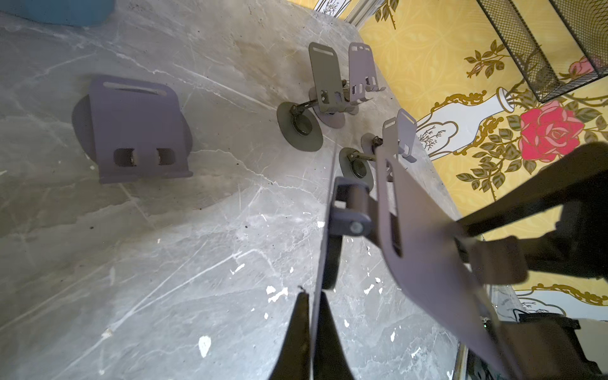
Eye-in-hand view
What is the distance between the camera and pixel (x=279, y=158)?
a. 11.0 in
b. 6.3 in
a. 11.0 in
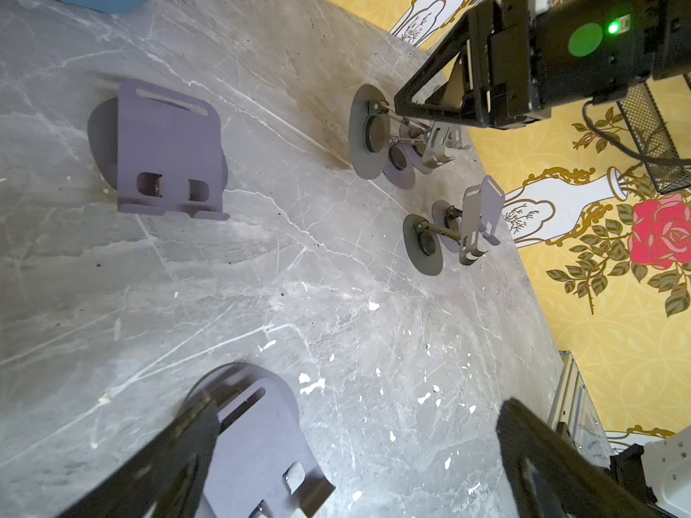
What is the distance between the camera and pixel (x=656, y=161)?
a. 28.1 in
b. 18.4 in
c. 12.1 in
b. 18.4 in
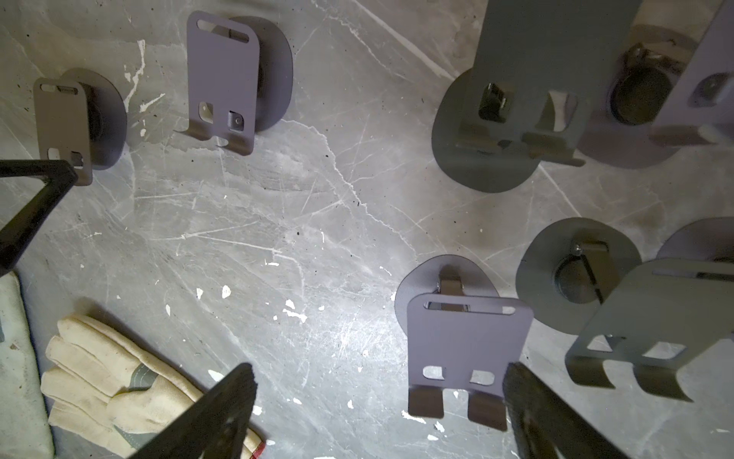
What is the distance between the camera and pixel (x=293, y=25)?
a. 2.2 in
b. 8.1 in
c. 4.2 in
b. 8.1 in
